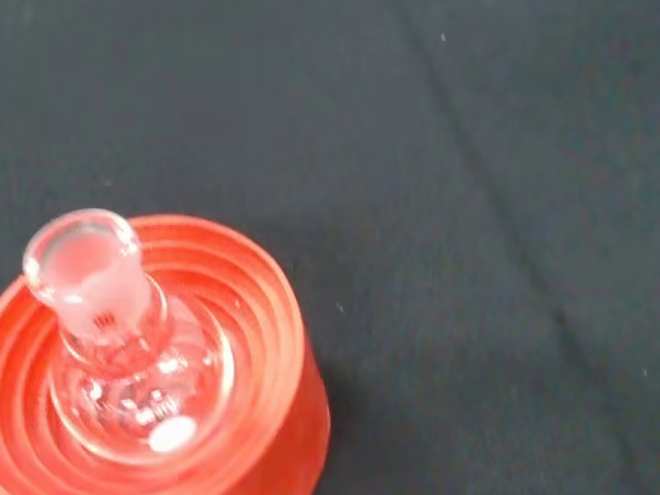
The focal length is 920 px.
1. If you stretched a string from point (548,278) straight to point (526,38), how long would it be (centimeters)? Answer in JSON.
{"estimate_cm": 11.1}
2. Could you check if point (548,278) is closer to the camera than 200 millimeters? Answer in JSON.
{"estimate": false}
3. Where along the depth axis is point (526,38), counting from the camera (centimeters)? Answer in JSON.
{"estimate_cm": 36.2}
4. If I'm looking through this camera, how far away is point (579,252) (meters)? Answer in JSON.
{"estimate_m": 0.303}
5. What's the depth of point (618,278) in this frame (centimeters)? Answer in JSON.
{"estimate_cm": 29.7}
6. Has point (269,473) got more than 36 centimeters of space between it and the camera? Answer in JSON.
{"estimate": false}
